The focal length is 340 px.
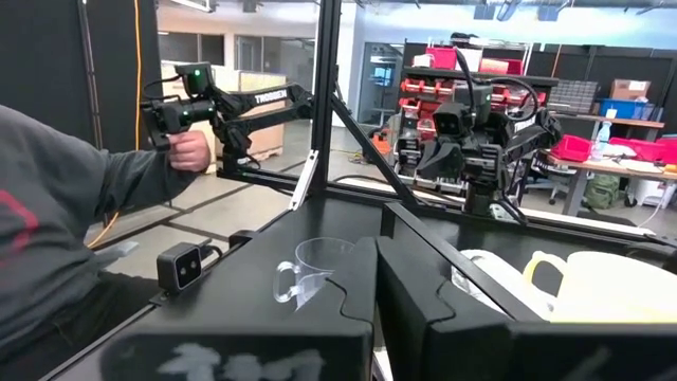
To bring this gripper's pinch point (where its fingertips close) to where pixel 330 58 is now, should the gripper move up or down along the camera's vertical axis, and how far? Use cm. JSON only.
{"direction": "up", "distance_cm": 29.8}

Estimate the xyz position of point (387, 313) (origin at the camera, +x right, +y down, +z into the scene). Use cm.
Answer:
(1.2, 3.1, 8.7)

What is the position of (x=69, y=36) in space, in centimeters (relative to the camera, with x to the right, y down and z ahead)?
(-151.7, -87.6, 190.5)

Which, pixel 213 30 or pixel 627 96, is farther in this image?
pixel 213 30

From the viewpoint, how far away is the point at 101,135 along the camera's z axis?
2.161 meters

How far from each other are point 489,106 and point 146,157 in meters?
0.702

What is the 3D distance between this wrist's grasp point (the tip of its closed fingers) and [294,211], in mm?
597

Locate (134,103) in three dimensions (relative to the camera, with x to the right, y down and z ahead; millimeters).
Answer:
(-1377, -602, 2290)

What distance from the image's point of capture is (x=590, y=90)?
11.265ft

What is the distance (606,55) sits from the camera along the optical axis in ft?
11.565

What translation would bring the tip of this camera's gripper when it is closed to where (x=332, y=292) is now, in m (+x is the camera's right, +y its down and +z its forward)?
(-0.012, 0.001, -0.041)

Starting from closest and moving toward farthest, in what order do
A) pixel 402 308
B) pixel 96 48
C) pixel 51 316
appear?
pixel 402 308 < pixel 51 316 < pixel 96 48

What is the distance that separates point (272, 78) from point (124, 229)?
2.168 m

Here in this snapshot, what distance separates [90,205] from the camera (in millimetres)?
688

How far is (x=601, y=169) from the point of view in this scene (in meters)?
1.902

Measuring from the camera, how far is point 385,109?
15.973 ft

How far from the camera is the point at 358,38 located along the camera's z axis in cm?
468.6

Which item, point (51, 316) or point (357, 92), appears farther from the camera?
point (357, 92)

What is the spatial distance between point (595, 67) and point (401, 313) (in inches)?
181.08

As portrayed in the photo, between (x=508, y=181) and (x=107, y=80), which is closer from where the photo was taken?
(x=508, y=181)

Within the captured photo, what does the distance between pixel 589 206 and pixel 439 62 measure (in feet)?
7.884

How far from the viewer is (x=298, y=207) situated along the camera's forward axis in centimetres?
71.6

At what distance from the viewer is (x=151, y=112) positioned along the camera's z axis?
0.685 metres

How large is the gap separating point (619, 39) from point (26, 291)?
5.149 metres

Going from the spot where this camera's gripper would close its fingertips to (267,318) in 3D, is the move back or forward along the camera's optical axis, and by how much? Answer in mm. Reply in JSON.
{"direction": "forward", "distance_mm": 275}

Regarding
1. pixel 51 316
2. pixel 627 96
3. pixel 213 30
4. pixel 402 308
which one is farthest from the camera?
pixel 213 30

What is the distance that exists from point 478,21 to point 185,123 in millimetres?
4522
